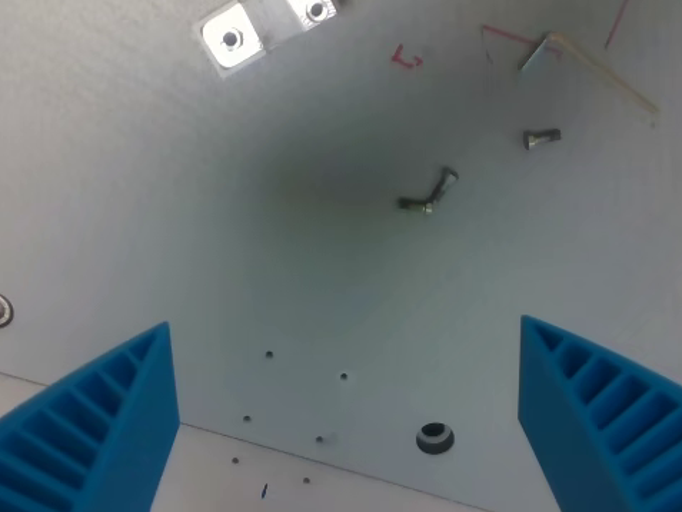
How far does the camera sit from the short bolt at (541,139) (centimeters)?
approximately 35.8 centimeters
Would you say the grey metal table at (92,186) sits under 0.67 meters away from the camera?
yes
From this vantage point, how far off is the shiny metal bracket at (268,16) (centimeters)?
approximately 31.8 centimeters
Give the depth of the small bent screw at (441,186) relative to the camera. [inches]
approximately 14.4 inches
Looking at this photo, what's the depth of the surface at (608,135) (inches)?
approximately 14.2 inches
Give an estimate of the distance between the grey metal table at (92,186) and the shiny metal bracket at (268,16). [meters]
approximately 0.108 meters
